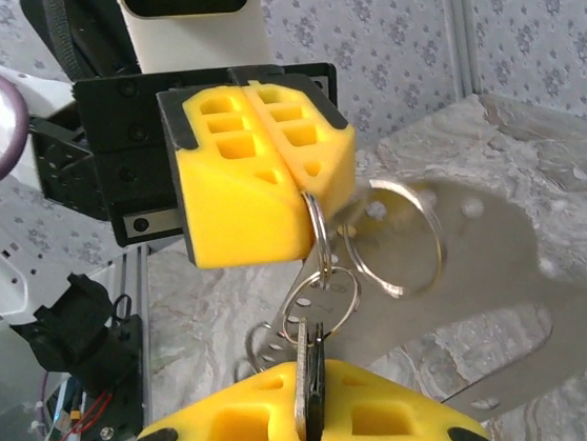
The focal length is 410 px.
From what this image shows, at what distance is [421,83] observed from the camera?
2.738 feet

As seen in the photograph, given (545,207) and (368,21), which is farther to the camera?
(368,21)

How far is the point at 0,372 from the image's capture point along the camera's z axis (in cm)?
62.0

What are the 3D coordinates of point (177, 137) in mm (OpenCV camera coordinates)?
(-31, -22, 110)

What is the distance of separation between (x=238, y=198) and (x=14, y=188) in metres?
0.728

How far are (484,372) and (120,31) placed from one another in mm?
374

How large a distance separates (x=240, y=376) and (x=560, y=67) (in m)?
0.668

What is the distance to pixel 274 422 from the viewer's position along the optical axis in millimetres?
67

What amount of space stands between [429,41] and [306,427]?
2.859ft

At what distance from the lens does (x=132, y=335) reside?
1.868 ft

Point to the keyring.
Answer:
(321,234)

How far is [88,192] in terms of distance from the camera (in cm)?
25.7

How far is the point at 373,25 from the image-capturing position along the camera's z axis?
754mm

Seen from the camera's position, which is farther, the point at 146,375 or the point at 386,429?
the point at 146,375

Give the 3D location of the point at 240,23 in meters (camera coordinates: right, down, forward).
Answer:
(-0.020, -0.073, 0.154)

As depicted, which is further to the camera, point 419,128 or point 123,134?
point 419,128

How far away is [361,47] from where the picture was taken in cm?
76.4

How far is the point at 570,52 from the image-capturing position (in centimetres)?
61.3
